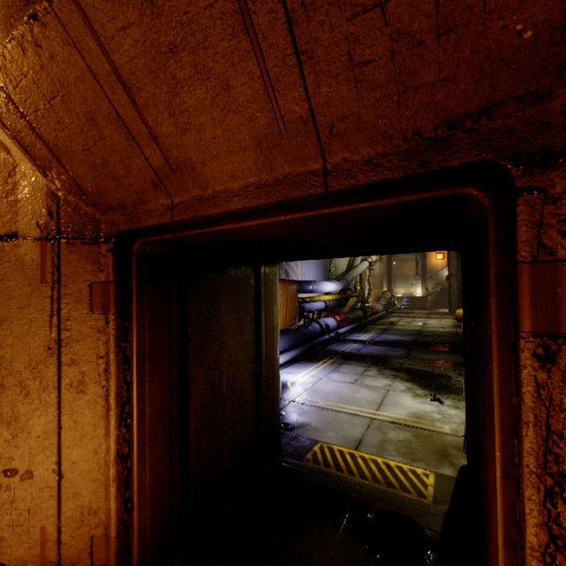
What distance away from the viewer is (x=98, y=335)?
178 cm

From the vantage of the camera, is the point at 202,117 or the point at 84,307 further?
the point at 84,307

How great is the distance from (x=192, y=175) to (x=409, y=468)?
3.81 m

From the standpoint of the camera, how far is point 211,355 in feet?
8.14

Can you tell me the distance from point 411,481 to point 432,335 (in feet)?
34.7

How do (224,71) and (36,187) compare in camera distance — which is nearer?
(224,71)

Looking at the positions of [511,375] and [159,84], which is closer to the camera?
[511,375]

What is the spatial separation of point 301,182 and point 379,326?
15312mm

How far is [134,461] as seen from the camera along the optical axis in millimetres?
1801

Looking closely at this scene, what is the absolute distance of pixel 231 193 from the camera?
129 centimetres

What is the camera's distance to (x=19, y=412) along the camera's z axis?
1713mm

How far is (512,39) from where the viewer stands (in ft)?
2.28

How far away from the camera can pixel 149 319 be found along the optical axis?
192 cm

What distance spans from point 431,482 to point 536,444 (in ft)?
9.75

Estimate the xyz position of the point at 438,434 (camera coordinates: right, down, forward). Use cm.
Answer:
(223, 218, 407)

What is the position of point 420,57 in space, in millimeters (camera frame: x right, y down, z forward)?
(378, -618, 777)

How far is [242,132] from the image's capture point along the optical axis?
43.3 inches

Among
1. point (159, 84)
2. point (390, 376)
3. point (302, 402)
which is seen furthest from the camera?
point (390, 376)

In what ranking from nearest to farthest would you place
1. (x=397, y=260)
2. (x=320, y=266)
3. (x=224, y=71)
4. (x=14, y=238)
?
(x=224, y=71) < (x=14, y=238) < (x=320, y=266) < (x=397, y=260)

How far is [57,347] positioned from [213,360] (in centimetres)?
112

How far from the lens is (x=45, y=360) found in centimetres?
174

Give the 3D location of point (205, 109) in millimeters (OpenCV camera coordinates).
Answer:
(-299, -671, 1093)

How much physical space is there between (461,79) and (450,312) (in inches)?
1012
